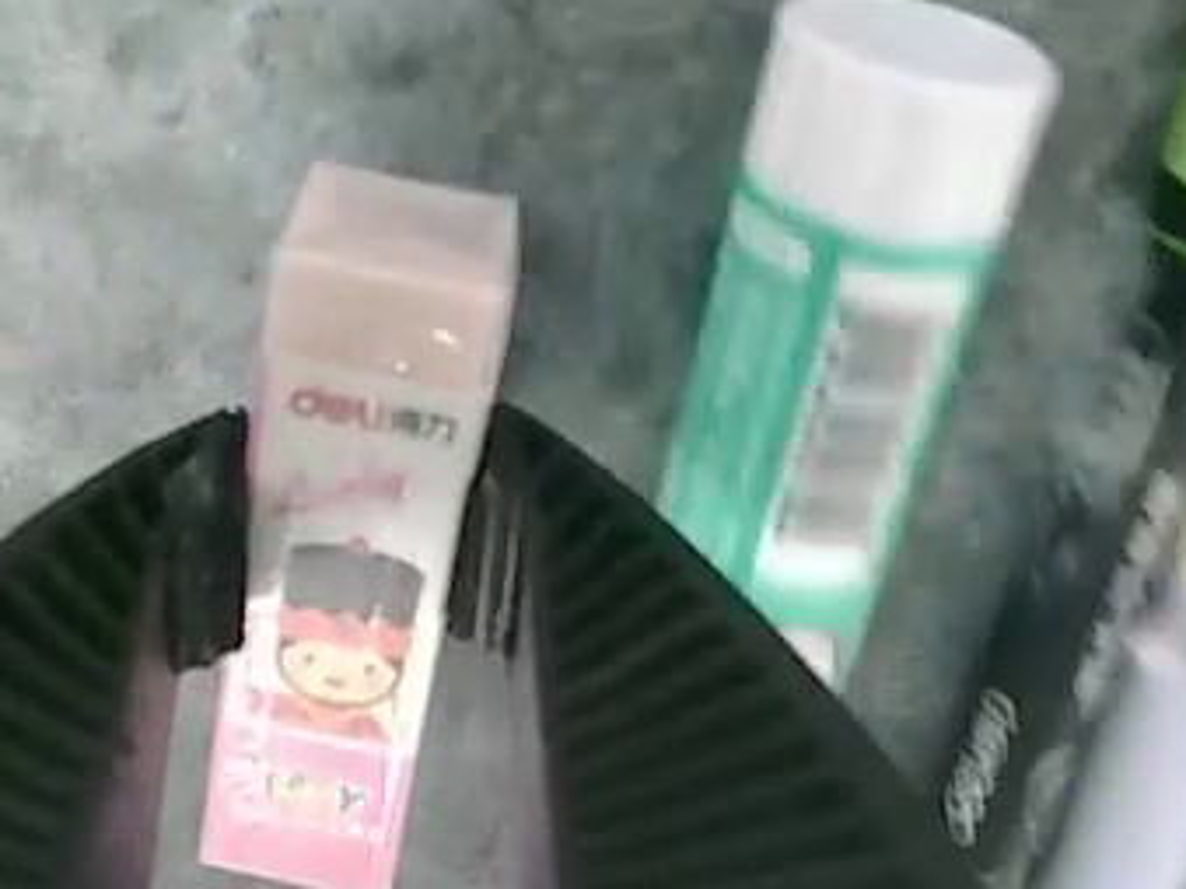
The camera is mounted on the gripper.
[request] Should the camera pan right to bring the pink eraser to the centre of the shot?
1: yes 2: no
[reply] 2
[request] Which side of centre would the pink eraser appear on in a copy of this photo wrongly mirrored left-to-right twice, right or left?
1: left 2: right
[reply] 1
